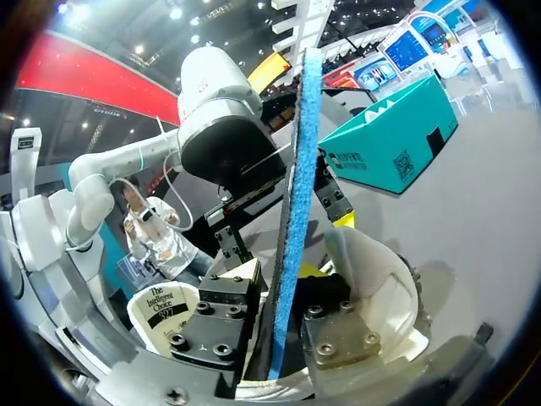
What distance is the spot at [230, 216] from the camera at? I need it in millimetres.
182 mm.
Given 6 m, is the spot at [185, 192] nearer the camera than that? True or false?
True.
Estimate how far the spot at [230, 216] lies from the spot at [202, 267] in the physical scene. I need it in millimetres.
1321 mm.
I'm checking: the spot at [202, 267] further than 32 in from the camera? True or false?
True.
